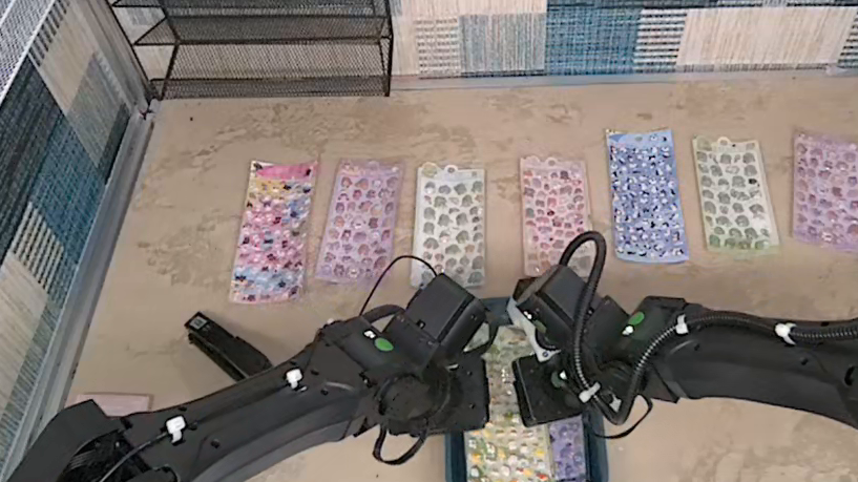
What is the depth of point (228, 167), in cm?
113.8
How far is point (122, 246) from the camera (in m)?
1.06
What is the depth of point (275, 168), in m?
1.13
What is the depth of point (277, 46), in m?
1.21
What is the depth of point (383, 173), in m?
1.11
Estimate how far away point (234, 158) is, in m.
1.14
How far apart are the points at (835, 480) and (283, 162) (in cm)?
80.0
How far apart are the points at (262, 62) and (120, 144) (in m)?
0.25
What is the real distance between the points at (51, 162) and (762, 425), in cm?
93.1
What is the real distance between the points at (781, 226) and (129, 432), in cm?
83.6
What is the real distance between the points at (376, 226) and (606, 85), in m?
0.44
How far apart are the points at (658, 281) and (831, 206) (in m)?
0.27
